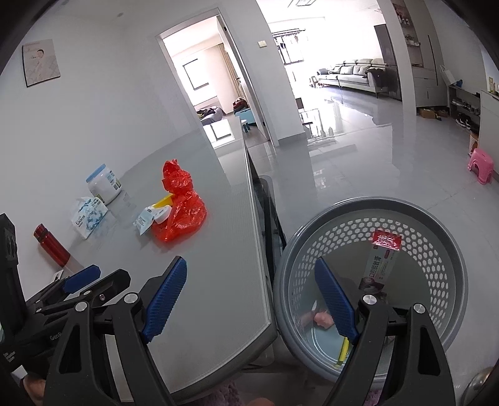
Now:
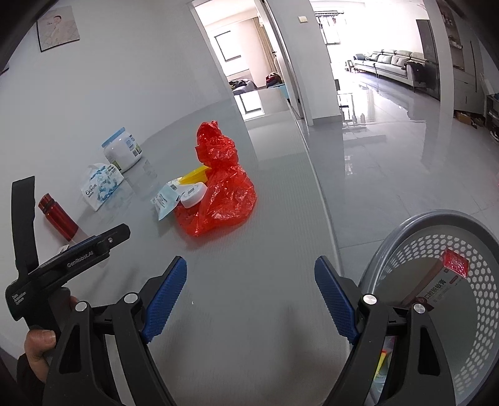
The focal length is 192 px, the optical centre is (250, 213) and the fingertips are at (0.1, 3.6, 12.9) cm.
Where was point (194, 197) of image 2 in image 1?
[163, 216]
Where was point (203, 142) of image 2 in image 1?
[167, 176]
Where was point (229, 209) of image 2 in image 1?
[187, 221]
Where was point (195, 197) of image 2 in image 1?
[164, 215]
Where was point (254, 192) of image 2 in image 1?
[204, 208]
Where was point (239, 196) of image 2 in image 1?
[194, 212]
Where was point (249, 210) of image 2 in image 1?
[201, 220]
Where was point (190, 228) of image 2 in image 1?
[161, 236]
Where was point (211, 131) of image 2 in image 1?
[172, 167]
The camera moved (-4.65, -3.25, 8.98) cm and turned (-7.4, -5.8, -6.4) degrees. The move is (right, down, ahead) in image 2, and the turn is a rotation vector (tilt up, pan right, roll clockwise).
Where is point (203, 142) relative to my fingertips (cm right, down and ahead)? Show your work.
Match in image 1: (167, 176)
Lens distortion: too large to triangulate
Depth ≈ 24.2 cm
Right of the camera ≈ -6.4 cm
Down from the camera ≈ -9.5 cm
From the fingertips = (right, down, depth) - fingertips = (-6.4, -9.5, 24.2) - (0.1, 3.6, 12.9) = (-6.5, -13.1, 11.3) cm
Between the fingers? no
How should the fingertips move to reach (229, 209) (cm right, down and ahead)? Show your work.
Match in image 1: (187, 221)
Lens distortion: too large to triangulate
Depth ≈ 22.1 cm
Right of the camera = (x - centre x) × depth / focal length = (229 - 250) × 22.1 / 192 = -2.4 cm
Down from the camera = (y - centre y) × depth / focal length = (209 - 213) × 22.1 / 192 = -0.5 cm
From the fingertips = (right, down, depth) - fingertips = (-2.4, -0.5, 22.1) - (0.1, 3.6, 12.9) = (-2.5, -4.1, 9.2) cm
Between the fingers? no
